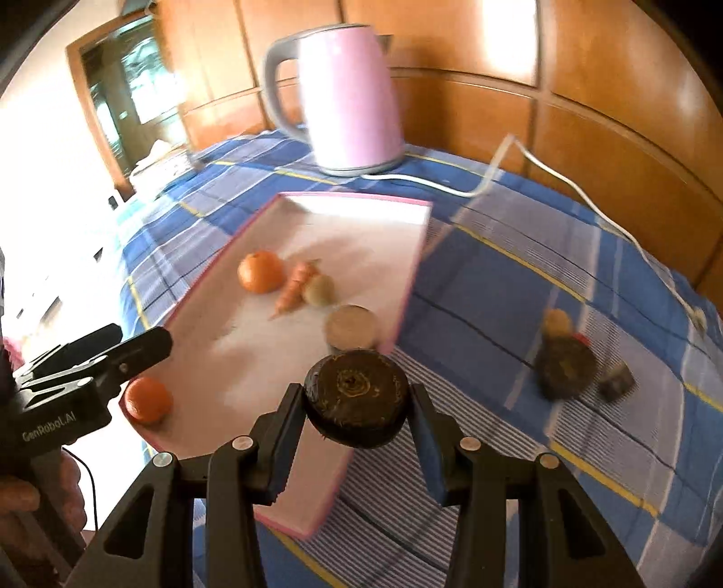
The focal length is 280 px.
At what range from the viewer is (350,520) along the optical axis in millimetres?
129

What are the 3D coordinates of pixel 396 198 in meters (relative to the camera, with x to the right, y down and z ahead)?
(0.043, -0.121, 0.268)

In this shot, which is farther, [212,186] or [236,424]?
[212,186]

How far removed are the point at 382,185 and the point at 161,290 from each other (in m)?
0.317

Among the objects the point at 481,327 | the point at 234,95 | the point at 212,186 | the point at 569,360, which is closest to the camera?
the point at 569,360

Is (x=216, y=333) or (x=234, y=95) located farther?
(x=234, y=95)

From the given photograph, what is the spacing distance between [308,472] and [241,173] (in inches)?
21.45

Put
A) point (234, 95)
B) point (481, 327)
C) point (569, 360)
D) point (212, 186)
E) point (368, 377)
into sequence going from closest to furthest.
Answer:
point (368, 377)
point (569, 360)
point (481, 327)
point (212, 186)
point (234, 95)

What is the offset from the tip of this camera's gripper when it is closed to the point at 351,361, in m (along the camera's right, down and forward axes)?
(-0.003, -0.017, -0.010)

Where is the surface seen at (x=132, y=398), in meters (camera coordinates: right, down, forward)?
(-0.165, 0.061, 0.149)

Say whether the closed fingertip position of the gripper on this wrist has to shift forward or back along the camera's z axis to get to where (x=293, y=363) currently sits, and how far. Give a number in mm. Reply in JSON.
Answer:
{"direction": "forward", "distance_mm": 67}

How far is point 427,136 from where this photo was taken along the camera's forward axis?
0.430 metres

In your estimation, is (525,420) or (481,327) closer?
(525,420)

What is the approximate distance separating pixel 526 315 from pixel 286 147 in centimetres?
58.9

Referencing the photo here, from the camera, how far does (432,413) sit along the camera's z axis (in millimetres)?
93

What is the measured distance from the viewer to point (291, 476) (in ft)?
0.481

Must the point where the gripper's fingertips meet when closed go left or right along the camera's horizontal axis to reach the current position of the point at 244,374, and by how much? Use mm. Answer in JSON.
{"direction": "left", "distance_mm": 85}

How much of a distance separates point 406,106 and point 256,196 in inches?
12.78

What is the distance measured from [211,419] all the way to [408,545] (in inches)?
6.18

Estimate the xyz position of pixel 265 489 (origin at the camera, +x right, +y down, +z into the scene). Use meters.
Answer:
(-0.024, 0.046, 0.061)

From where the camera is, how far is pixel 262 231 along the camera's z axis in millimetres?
296

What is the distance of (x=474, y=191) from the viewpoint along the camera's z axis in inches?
12.59

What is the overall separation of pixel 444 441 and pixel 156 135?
469.3cm

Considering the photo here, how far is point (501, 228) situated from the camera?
0.273 metres

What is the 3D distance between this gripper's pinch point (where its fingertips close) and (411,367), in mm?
71

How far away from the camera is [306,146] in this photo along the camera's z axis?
0.512 meters

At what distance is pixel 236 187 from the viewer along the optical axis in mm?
435
